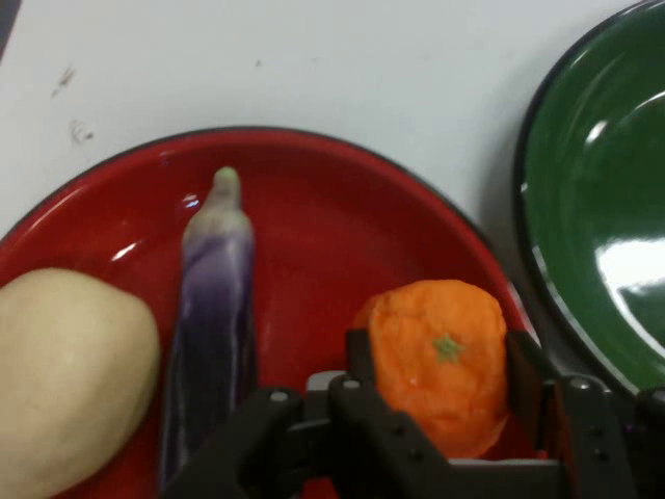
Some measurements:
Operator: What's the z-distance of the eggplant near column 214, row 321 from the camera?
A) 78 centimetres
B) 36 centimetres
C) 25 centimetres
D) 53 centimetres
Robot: C)
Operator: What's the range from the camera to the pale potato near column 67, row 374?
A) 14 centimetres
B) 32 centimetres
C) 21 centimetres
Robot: C)
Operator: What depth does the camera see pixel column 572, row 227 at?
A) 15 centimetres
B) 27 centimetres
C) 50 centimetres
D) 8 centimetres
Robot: B)
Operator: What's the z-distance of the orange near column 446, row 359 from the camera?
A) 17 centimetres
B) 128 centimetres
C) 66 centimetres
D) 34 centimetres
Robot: A)
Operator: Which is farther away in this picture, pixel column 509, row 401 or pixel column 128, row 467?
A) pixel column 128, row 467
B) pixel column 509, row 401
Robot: A)
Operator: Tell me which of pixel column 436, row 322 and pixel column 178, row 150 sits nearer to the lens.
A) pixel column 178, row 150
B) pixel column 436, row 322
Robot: B)
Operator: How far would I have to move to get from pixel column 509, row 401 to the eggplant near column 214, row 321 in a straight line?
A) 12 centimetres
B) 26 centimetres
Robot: A)
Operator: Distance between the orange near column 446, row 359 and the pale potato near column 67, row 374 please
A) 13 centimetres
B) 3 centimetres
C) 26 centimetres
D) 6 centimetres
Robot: A)
